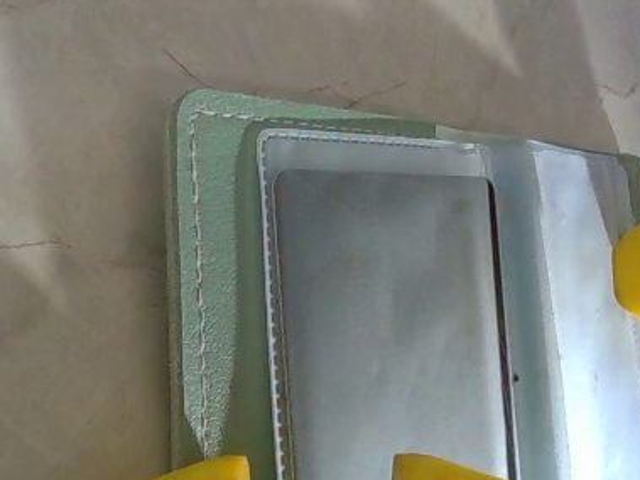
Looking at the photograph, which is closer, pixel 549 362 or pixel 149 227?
pixel 149 227

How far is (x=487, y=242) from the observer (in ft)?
0.43

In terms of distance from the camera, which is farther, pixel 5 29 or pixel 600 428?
pixel 600 428

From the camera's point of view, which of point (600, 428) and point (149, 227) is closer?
point (149, 227)

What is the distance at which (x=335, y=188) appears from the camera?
10.8 cm

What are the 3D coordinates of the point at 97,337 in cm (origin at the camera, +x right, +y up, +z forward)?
(-3.0, -1.3, 8.8)

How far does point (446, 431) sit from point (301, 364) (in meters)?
0.04

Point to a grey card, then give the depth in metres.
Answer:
(392, 374), 0.113 metres

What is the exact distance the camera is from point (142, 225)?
0.309 ft

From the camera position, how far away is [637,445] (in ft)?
0.56

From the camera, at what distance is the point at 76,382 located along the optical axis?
0.282 ft

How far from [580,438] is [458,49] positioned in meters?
0.09

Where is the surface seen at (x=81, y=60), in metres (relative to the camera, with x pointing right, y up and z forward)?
(-0.033, 0.025, 0.090)

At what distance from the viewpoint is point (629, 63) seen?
210mm

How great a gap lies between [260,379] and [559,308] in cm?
8.3

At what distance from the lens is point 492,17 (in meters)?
0.16

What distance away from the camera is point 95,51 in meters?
0.09

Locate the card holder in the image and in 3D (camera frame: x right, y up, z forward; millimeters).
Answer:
(203, 342), at (-16, -14, 93)
